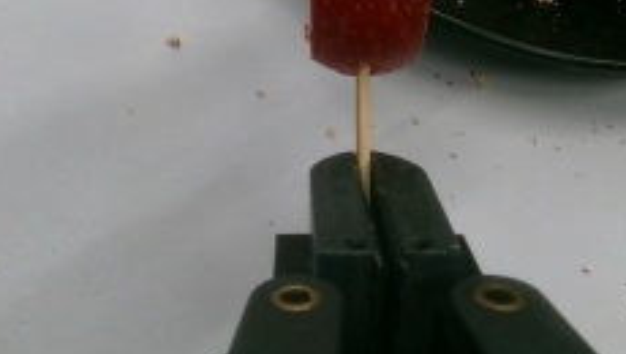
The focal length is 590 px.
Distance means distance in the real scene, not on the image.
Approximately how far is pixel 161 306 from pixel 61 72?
0.255 ft

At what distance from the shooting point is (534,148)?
0.591ft

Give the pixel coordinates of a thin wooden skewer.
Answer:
(363, 123)

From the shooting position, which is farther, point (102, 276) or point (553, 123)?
point (553, 123)

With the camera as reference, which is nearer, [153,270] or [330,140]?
[153,270]

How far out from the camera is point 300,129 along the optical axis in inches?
6.68

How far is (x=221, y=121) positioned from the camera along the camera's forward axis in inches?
6.56

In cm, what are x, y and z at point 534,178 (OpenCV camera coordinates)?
(6.5, 0.0, 17.3)

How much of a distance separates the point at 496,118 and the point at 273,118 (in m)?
0.070

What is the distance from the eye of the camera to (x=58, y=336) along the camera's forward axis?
0.419 ft

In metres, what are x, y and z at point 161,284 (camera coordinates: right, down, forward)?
(-0.035, 0.025, 0.138)

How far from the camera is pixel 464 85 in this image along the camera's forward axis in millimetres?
190

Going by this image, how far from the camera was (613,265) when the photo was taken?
0.528 feet

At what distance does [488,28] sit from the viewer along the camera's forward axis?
17.3 centimetres

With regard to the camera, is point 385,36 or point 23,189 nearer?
point 385,36

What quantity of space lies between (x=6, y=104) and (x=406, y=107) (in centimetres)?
11.4

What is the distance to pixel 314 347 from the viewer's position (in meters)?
0.061

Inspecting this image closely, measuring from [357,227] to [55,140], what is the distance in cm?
10.7
